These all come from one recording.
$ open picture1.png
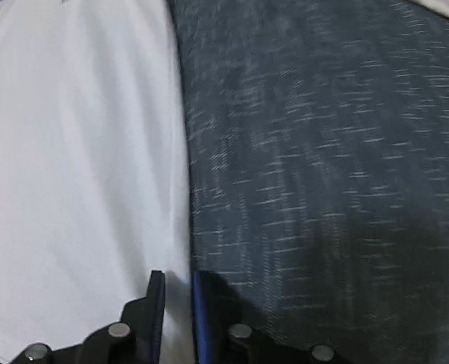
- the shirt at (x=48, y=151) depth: 5.3 inches
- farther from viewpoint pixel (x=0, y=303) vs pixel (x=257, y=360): pixel (x=0, y=303)
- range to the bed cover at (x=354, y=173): 3.8 inches
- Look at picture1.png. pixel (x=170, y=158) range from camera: 4.6 inches
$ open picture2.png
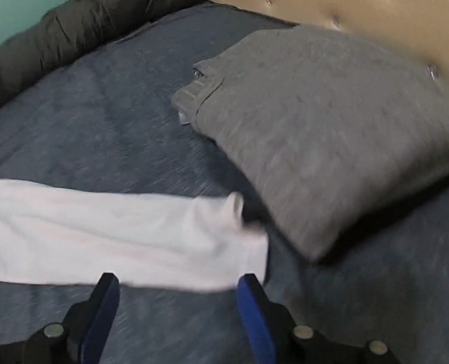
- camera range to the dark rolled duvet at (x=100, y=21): 23.7 inches
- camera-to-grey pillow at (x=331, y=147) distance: 7.7 inches
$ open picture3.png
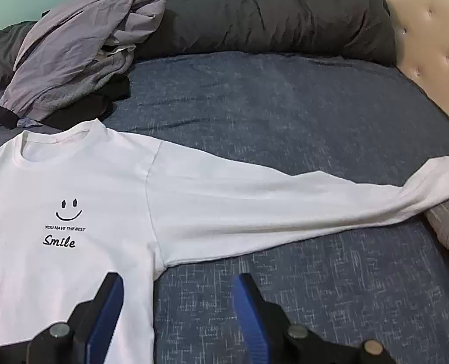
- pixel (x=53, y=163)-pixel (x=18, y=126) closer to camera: pixel (x=53, y=163)
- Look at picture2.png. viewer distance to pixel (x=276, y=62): 11.0 inches
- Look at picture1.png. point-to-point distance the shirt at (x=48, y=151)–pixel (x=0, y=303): 4.1 inches
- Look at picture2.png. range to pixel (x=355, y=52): 9.4 inches
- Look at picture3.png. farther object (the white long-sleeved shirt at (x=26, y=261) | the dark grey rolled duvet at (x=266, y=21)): the dark grey rolled duvet
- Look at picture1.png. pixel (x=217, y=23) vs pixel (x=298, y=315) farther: pixel (x=217, y=23)
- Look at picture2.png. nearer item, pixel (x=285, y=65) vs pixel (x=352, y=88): pixel (x=352, y=88)
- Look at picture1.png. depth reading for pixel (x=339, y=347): 3.1 inches
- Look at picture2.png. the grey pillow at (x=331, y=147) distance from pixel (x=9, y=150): 22.2 inches
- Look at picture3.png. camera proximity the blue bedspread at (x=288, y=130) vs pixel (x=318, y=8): the blue bedspread at (x=288, y=130)
